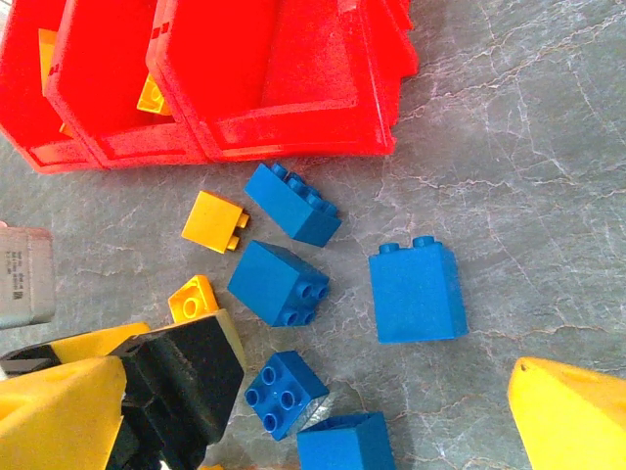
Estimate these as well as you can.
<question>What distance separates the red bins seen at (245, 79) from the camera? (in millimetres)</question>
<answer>around 249 mm</answer>
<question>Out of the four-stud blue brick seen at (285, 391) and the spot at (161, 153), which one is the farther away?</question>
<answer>the spot at (161, 153)</answer>
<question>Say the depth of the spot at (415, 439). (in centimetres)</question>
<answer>around 17.8 cm</answer>
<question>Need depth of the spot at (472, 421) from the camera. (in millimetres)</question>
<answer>around 167 mm</answer>
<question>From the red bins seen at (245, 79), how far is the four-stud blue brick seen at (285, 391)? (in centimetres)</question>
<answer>around 19.1 cm</answer>
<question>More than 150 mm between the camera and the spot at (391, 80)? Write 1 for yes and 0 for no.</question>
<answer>1</answer>
